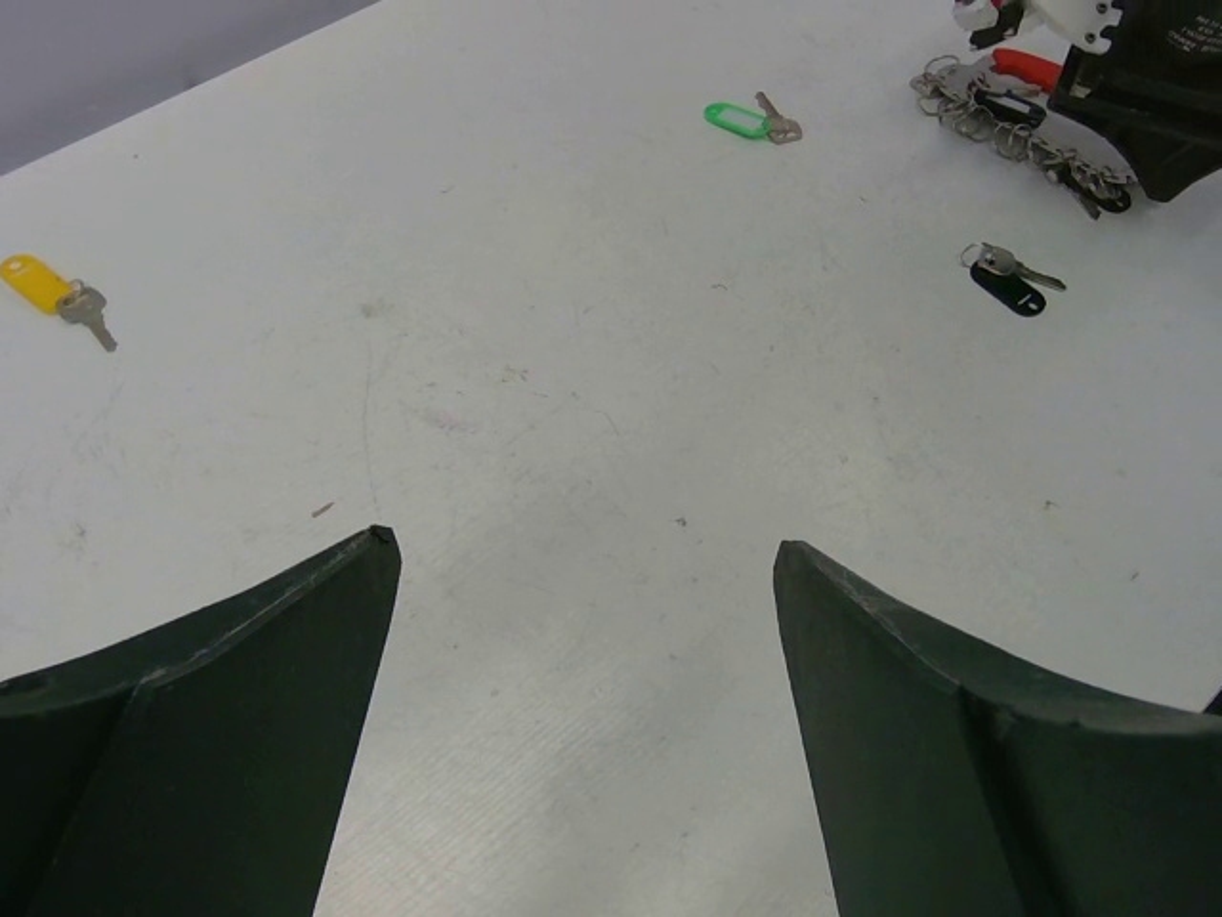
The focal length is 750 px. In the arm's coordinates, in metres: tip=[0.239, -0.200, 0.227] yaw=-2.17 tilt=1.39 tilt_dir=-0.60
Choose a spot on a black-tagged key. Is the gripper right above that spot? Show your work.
Black-tagged key: pixel (1016, 295)
Spot straight below the gripper: (599, 735)
Offset right in the image ≈ 0.243 m
Offset up in the image ≈ 0.249 m
Image right, in the arm's axes = (cos(yaw), sin(yaw)) = (cos(-2.17), sin(-2.17)) = (-0.564, -0.826)
Image up, in the arm's axes = (-sin(yaw), cos(yaw)) = (0.826, -0.564)
Move = offset right × image right + offset up × image up = 0.243 × (-0.564, -0.826) + 0.249 × (0.826, -0.564) = (0.069, -0.341) m
New position = tip + move = (0.239, -0.200) + (0.069, -0.341) = (0.308, -0.541) m
Length of the move = √(0.069² + (-0.341)²) = 0.348 m
Lined up (within 0.02 m)? 0.348 ≥ 0.02, so no
